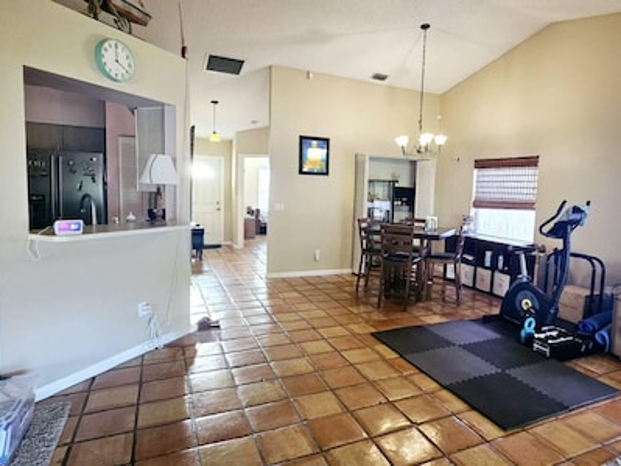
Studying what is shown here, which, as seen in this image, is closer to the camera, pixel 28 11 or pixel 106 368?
pixel 28 11

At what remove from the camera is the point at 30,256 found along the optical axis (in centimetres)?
282

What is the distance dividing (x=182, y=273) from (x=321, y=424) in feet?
6.78

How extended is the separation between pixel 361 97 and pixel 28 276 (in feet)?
16.4

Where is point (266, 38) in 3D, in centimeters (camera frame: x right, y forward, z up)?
(-47, 489, 224)

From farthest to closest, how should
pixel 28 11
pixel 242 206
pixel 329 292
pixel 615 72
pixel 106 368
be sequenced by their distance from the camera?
pixel 242 206 → pixel 329 292 → pixel 615 72 → pixel 106 368 → pixel 28 11

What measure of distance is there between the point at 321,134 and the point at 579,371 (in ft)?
15.0

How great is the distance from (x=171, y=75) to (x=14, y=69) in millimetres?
1161

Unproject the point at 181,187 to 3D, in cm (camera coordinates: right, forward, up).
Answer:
(-109, 380, 39)

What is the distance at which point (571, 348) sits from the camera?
3.28 metres

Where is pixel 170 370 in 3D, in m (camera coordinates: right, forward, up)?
(-1.02, 3.28, -1.03)

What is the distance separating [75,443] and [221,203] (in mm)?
7648

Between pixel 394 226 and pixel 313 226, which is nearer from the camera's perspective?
pixel 394 226

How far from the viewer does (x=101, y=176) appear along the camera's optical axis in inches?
170

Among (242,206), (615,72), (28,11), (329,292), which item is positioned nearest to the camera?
(28,11)

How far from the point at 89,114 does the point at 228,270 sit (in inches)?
130

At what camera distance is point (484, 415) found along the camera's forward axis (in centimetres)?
249

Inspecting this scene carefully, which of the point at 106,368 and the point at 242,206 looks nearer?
the point at 106,368

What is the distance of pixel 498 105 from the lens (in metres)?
5.55

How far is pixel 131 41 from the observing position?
326cm

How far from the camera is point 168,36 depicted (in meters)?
4.69

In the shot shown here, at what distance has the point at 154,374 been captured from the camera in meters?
3.21

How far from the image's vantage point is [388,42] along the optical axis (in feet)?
16.9
